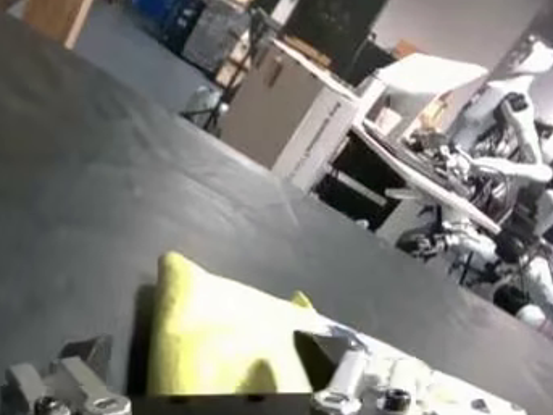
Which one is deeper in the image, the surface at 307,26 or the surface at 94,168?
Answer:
The surface at 307,26.
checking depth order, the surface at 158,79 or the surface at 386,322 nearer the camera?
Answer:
The surface at 386,322.
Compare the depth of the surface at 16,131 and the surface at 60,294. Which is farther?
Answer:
The surface at 16,131.
